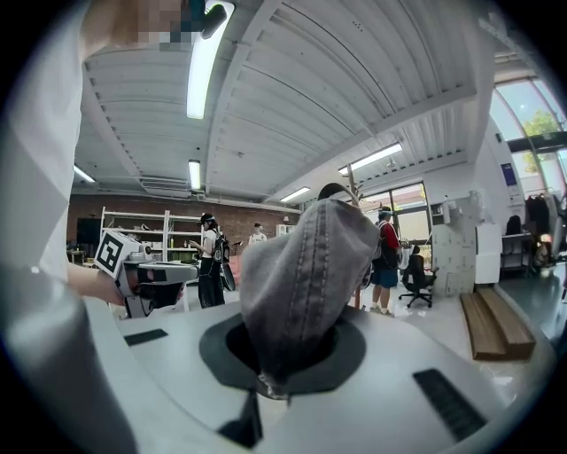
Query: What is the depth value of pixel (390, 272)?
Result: 1.57 metres
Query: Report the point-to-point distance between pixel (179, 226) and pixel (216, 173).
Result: 2.15 metres
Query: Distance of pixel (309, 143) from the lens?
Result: 2.16 metres
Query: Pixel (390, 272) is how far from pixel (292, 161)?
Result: 2.76 metres
